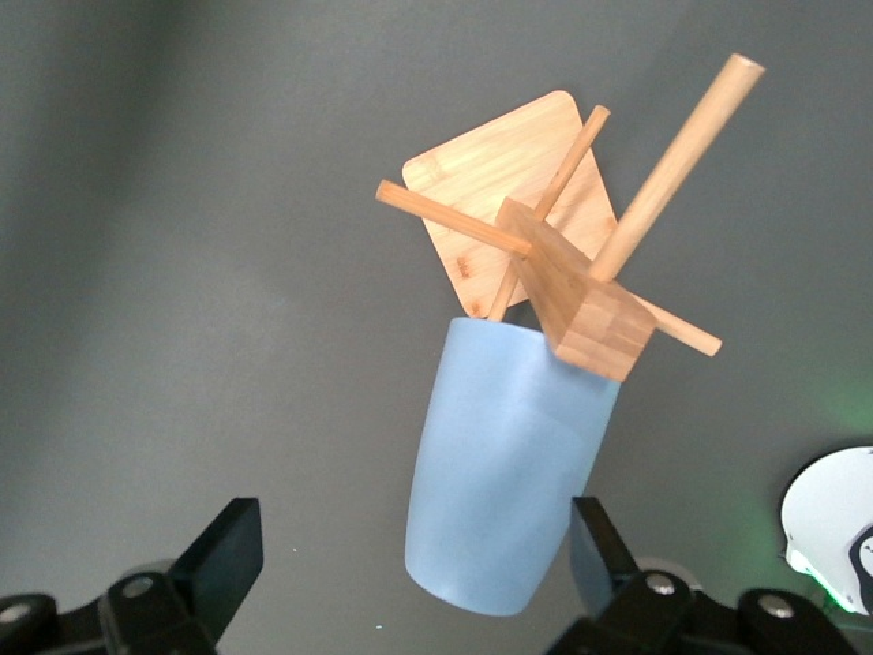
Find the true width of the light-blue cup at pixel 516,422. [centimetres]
Approximately 6.6 centimetres.
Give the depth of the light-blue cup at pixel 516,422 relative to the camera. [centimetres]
Approximately 19.6 centimetres.
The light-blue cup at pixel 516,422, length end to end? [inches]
Approximately 4.2 inches.
